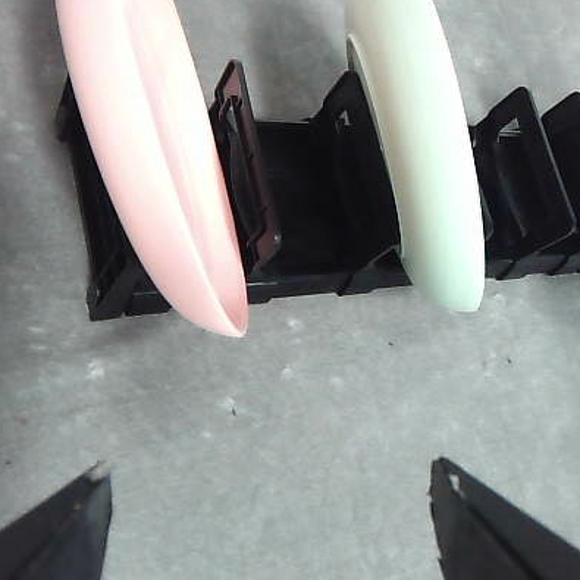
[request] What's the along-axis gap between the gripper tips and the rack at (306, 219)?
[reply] 30.9 cm.
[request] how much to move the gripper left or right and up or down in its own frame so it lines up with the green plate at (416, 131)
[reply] Right: 6.1 cm, then up: 4.7 cm.
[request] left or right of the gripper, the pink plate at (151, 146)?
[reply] Left.
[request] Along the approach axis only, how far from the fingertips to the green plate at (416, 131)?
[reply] 19.4 cm.
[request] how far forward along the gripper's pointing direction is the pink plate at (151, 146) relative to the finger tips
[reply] 11.6 cm.
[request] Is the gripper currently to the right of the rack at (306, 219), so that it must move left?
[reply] No.
